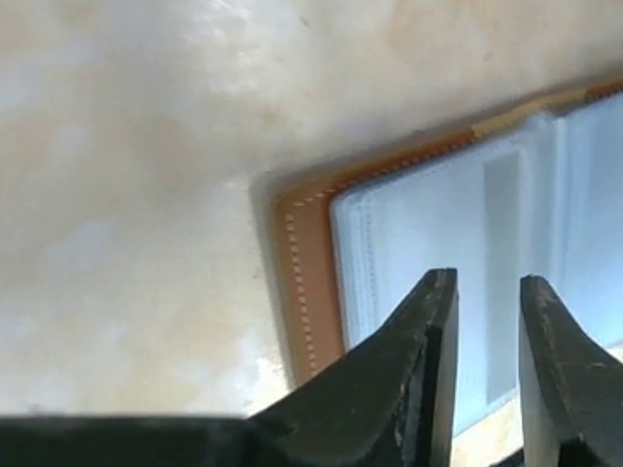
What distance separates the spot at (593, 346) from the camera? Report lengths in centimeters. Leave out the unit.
9.7
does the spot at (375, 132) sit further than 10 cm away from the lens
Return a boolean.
True
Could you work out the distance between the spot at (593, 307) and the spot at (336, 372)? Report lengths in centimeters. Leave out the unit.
16.6
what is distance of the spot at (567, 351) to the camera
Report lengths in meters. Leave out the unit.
0.096
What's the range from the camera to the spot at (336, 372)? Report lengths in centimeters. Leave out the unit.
9.6
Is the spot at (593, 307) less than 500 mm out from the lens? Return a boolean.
True
